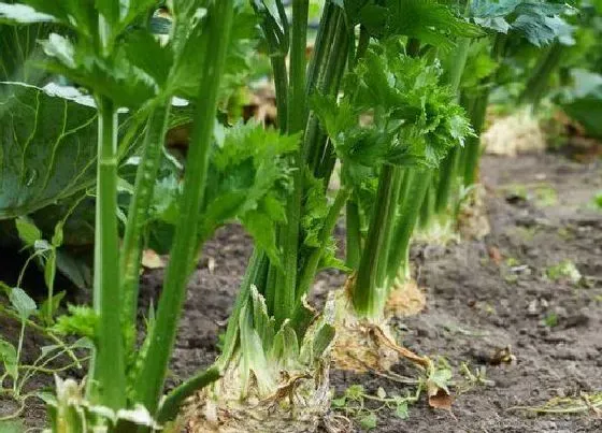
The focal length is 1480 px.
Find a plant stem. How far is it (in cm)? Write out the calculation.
Position in the image: (106, 269)
Edges: (104, 97), (109, 406)
Apparent span = sqrt((109 - 104)**2 + (406 - 97)**2) = 309 px
Actual span ~ 23.0 cm
Distance from the camera = focal length * actual span / apparent span = 1480 * 23.0 / 309 = 110.2 cm
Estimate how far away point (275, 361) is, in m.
1.276
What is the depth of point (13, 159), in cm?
148.6
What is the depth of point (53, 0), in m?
1.078
